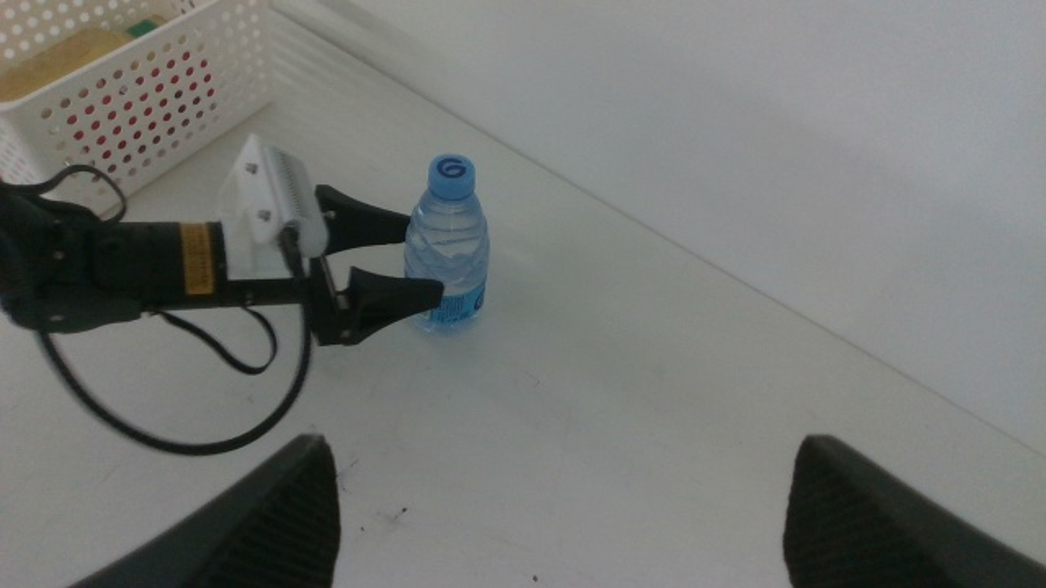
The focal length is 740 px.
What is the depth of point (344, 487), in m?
0.532
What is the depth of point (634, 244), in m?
0.710
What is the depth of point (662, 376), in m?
0.625
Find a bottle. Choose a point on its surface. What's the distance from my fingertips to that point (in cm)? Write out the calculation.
Where the fingertips would meet: at (564, 490), depth ≈ 11.9 cm
Bottle: at (450, 245), depth ≈ 53.1 cm
Forward = object depth - fingertip depth = 53.1 - 11.9 = 41.2 cm
Right of the fingertips ≈ -5.9 cm
Down from the fingertips ≈ -6.6 cm
Distance = √(forward² + right² + down²) = √(41.2² + (-5.9)² + (-6.6)²) = 42.1 cm
